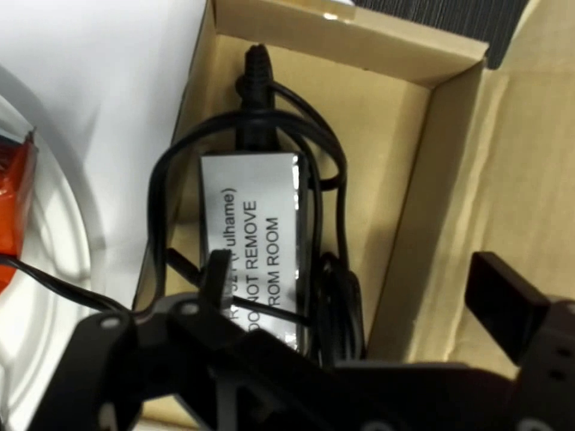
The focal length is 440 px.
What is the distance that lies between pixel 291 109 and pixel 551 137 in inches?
4.46

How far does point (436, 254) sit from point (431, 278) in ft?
0.038

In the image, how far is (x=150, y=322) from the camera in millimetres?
115

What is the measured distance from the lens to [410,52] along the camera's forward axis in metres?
0.197

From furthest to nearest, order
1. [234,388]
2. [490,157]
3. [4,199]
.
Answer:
[490,157]
[4,199]
[234,388]

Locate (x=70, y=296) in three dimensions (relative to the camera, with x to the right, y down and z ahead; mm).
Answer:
(-95, 36, 189)

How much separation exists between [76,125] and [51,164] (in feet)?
0.083

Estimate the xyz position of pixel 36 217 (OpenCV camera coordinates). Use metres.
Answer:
(-0.120, 0.001, 0.204)

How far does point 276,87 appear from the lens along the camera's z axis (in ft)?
0.664

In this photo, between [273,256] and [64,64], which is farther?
[64,64]

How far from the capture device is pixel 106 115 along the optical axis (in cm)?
21.7

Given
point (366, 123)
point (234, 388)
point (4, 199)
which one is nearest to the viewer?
point (234, 388)

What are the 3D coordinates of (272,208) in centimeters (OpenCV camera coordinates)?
(-0.7, -0.3, 18.8)

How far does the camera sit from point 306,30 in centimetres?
19.0

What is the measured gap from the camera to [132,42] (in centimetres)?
21.6

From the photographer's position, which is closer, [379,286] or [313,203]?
[313,203]

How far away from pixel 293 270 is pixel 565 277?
0.357ft

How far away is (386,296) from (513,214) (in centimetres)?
7.6

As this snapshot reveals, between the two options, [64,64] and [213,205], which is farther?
[64,64]

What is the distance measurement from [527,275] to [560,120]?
6.5 centimetres

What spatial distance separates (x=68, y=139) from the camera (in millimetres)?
214

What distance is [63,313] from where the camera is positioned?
0.207m

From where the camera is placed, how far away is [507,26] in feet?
0.671
